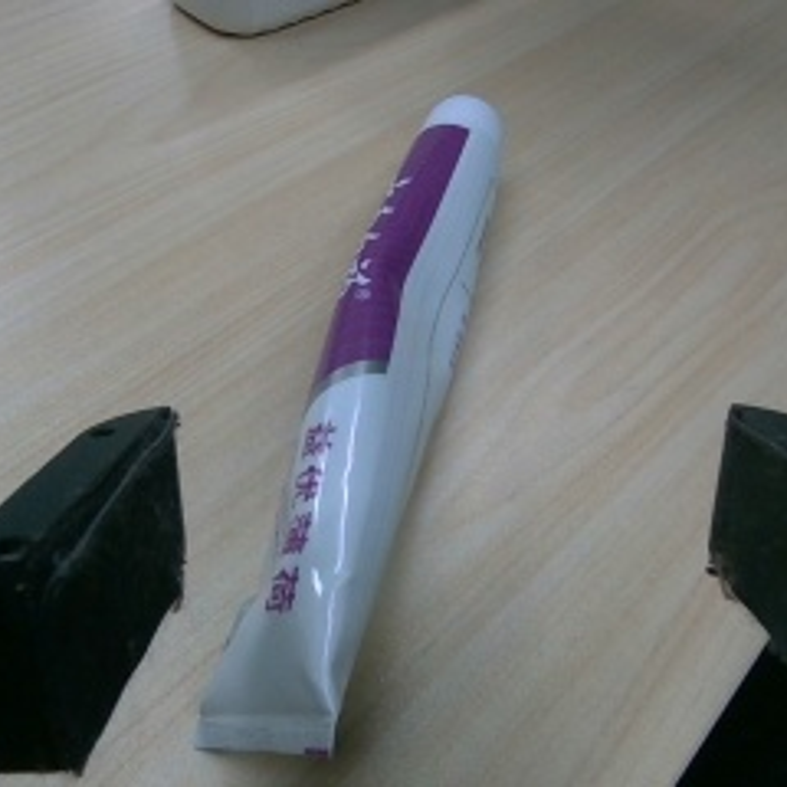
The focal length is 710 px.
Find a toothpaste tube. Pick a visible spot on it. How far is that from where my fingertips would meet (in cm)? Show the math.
Where the fingertips would meet: pixel (458, 434), depth ≈ 11.2 cm
Toothpaste tube: pixel (270, 709), depth ≈ 11.8 cm
Ahead = object depth - fingertip depth = 11.8 - 11.2 = 0.6 cm
Right of the fingertips ≈ -3.1 cm
Down from the fingertips ≈ 4.7 cm
Straight-line distance = √(ahead² + right² + down²) = √(0.6² + (-3.1)² + 4.7²) = 5.7 cm
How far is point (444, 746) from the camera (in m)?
0.131
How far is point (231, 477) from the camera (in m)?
0.167
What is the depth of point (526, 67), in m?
0.295
